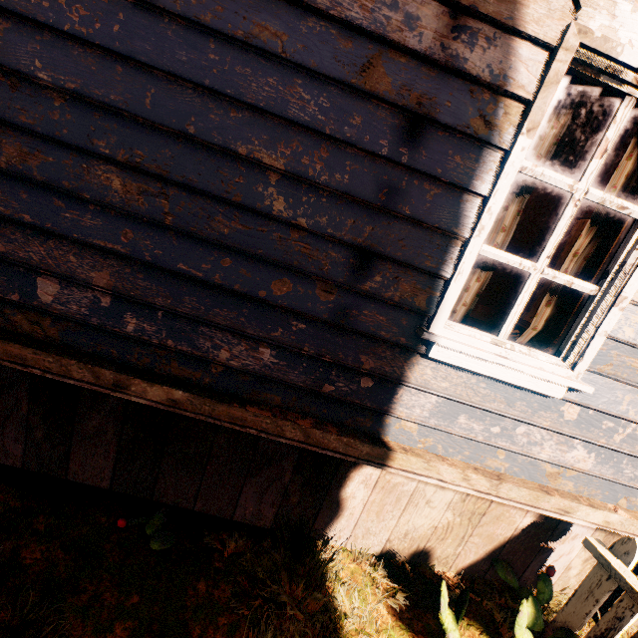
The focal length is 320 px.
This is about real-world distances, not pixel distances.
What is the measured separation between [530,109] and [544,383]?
1400 mm

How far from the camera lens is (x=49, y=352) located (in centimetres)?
168

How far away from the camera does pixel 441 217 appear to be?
159 cm

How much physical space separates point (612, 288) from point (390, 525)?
2.07 meters

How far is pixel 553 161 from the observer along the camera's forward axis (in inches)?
190

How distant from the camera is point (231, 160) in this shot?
4.97ft

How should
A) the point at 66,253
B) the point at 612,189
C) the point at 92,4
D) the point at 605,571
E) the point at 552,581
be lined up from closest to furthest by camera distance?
the point at 92,4 → the point at 66,253 → the point at 612,189 → the point at 605,571 → the point at 552,581

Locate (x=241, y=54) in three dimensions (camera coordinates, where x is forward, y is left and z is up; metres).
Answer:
(1.39, 0.34, 1.16)

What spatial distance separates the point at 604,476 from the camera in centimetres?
207

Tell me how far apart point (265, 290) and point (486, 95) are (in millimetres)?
1379

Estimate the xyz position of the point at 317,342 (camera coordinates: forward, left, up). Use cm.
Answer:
(178, 1, -13)

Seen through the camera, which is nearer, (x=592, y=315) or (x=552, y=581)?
(x=592, y=315)

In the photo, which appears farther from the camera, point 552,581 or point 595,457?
point 552,581

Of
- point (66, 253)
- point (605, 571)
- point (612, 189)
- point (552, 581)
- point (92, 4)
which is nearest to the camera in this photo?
point (92, 4)

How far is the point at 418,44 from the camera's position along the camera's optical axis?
1.38 meters

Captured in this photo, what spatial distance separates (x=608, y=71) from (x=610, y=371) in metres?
1.53

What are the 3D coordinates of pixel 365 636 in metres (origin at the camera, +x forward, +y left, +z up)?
(1.89, -0.28, -1.88)

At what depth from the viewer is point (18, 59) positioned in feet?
4.51

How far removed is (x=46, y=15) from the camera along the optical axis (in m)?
1.33

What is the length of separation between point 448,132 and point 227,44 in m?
1.05

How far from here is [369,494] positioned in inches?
88.1

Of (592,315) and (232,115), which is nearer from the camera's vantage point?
(232,115)

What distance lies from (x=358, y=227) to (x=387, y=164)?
0.32 metres
